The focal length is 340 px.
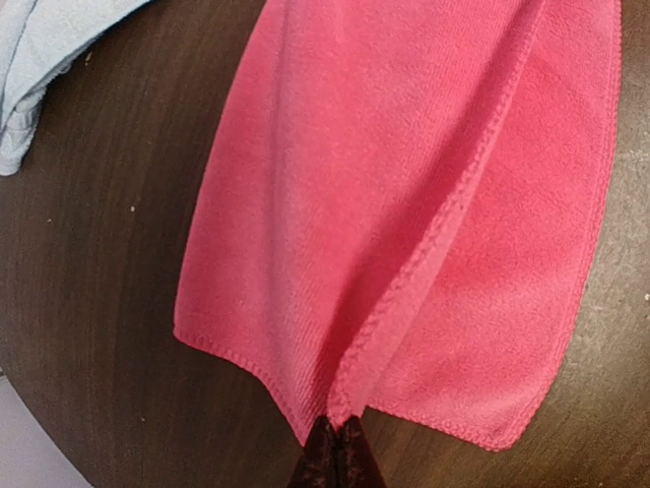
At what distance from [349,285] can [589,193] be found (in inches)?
3.92

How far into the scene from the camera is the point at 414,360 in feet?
0.404

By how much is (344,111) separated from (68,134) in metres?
0.210

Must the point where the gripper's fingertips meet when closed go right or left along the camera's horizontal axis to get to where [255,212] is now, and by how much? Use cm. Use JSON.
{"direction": "left", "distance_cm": 3.4}

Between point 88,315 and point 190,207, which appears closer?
point 190,207

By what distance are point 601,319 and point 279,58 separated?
174mm

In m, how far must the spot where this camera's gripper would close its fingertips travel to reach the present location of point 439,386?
0.048

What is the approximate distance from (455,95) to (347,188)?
55 mm

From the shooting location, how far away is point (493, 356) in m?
0.115

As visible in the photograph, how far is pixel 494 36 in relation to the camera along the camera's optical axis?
0.353 ft

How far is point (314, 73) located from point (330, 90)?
0.036 ft

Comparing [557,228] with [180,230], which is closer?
[557,228]

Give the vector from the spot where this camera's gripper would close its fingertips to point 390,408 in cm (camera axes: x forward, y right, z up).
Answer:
(3.4, 2.2, -0.9)

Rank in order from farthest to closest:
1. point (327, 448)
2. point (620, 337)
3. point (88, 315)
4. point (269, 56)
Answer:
point (88, 315) → point (269, 56) → point (620, 337) → point (327, 448)

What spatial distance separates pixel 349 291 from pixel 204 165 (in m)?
0.090

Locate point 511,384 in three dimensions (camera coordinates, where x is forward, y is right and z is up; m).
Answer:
(0.112, 0.068, -0.050)

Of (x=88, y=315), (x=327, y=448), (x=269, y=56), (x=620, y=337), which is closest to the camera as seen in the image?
(x=327, y=448)

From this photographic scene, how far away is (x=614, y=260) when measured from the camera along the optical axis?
0.101 m

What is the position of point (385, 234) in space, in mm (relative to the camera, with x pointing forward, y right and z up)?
(123, 19, 7)

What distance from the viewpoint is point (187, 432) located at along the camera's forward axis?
6.50 inches

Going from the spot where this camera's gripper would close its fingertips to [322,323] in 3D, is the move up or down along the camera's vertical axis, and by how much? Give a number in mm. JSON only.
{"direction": "up", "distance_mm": 27}

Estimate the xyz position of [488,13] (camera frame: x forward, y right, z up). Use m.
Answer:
(0.107, 0.064, 0.099)

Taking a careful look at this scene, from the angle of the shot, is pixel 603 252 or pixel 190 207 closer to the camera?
pixel 603 252

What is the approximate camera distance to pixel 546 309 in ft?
0.357

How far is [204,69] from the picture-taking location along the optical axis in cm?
14.8

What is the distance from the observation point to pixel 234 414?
0.504ft

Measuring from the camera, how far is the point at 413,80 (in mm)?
118
